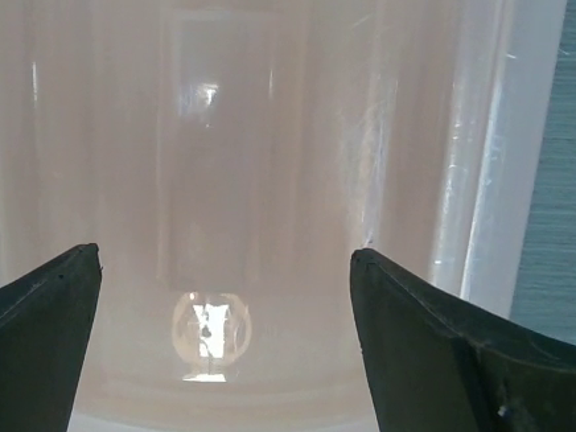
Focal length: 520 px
Going by depth from the camera, is pixel (x=271, y=38) the nearer one relative to pixel (x=488, y=403)? Answer yes or no.
No
How far is pixel (x=229, y=176) from where the picture was taken (m)?
0.227m
What is the depth value of pixel (x=93, y=171) (m)?
0.217m
